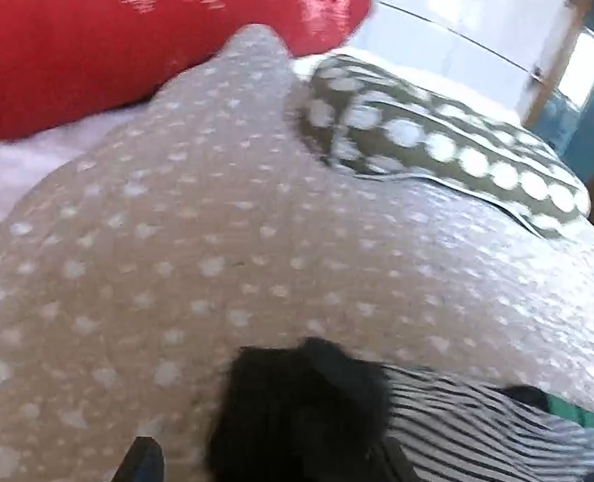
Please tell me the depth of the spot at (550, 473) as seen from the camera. 8.4 inches
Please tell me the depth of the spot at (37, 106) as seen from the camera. 13.9 inches
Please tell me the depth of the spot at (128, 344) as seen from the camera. 8.6 inches
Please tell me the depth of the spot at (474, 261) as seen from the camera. 16.1 inches
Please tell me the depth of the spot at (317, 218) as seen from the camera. 15.2 inches
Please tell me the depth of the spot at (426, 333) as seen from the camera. 11.8 inches
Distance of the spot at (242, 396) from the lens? 7.2 inches
